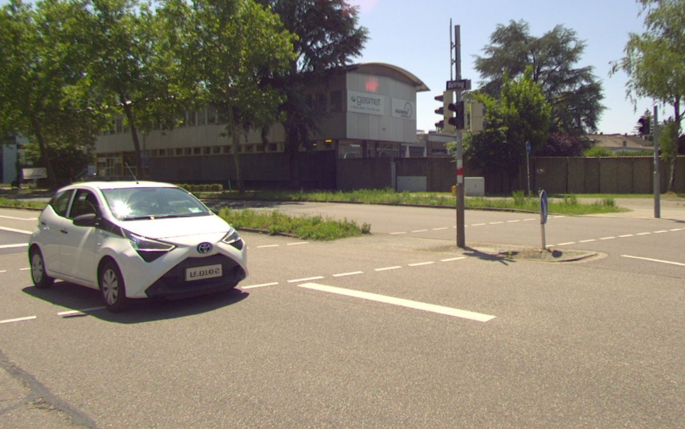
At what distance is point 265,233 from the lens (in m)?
13.8

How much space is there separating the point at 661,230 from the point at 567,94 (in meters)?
50.3

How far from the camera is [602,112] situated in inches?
2268

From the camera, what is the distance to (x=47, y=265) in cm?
750

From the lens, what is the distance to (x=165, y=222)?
7.16 metres

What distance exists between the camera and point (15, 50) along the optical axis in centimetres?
4279

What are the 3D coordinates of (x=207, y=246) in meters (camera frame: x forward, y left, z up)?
(7.40, 1.81, -0.41)

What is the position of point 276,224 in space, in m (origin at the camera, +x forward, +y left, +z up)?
(14.15, 1.70, -0.25)

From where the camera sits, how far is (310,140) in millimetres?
36377

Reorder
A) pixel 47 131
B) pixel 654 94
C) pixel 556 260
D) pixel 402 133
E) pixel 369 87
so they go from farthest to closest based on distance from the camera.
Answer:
pixel 47 131 → pixel 402 133 → pixel 369 87 → pixel 654 94 → pixel 556 260

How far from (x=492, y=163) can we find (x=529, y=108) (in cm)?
384

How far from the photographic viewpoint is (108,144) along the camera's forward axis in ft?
199

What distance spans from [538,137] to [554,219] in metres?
17.4

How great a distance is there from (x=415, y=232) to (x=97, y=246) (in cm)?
855

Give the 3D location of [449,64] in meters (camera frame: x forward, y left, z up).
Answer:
(10.13, -2.10, 2.86)

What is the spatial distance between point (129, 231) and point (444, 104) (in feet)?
20.8

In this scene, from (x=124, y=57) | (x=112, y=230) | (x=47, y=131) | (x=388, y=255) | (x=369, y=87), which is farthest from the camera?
(x=47, y=131)

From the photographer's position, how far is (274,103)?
29.4 metres

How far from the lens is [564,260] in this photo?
8483 mm

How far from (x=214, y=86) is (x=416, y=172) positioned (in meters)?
14.3

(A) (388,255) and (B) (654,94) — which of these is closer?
(A) (388,255)

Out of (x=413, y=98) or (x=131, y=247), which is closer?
(x=131, y=247)

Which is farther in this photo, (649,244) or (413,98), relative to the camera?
(413,98)
